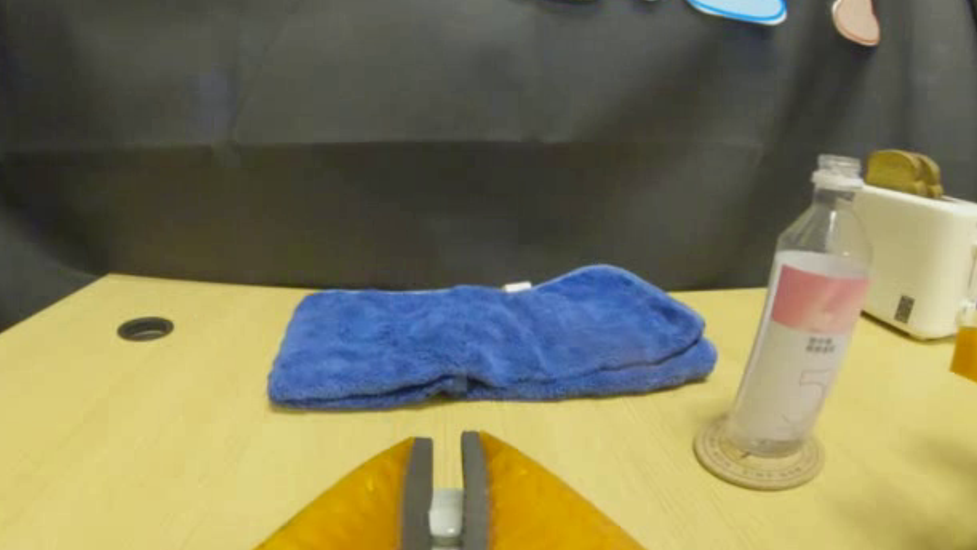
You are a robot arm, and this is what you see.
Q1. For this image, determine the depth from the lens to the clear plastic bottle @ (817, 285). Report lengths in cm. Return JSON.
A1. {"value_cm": 22}

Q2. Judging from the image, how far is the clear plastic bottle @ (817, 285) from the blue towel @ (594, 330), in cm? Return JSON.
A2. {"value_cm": 22}

